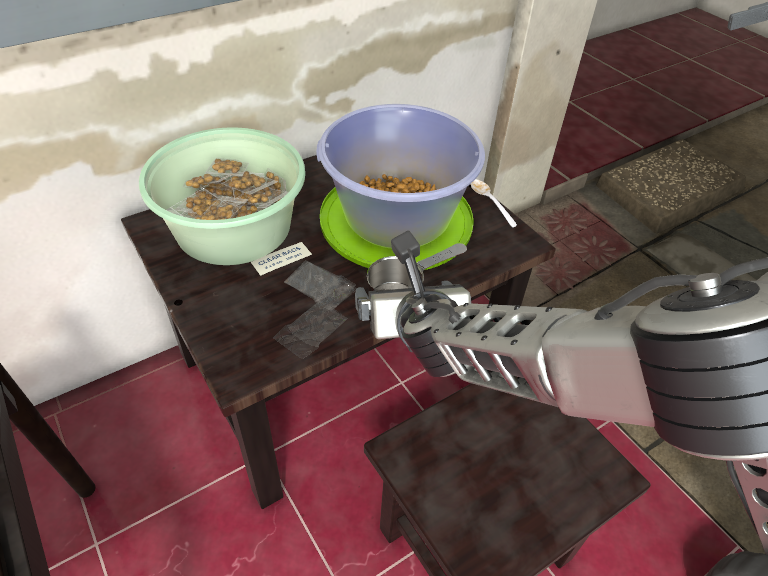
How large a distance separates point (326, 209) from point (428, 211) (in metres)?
0.217

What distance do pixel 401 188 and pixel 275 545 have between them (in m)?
0.625

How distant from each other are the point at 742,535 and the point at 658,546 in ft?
0.500

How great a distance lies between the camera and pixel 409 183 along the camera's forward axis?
103.8 cm

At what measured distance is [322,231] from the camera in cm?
97.1

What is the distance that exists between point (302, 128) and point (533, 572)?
31.24 inches

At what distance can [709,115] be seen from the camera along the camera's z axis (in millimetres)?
1882

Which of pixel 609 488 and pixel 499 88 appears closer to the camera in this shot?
pixel 609 488

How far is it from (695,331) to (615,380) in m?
0.068

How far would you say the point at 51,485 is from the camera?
1.040m

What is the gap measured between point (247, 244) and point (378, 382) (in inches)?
18.01

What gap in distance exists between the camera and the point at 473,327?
500 millimetres

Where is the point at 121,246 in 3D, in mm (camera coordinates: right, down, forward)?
(-448, -71, 1029)

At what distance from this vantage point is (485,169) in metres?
1.462

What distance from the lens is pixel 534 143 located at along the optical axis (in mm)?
1438

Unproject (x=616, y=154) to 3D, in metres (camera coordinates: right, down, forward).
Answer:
(0.662, -0.380, 1.714)

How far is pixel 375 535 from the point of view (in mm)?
1002

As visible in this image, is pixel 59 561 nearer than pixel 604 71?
Yes

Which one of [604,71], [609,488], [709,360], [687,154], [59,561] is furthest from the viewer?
[604,71]

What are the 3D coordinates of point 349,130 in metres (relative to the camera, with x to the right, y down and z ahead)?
(-0.056, -0.254, 0.971)

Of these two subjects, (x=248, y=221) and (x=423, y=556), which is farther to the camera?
(x=423, y=556)

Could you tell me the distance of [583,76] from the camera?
202.9 centimetres

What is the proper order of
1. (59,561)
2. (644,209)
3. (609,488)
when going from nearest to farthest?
(609,488) → (59,561) → (644,209)
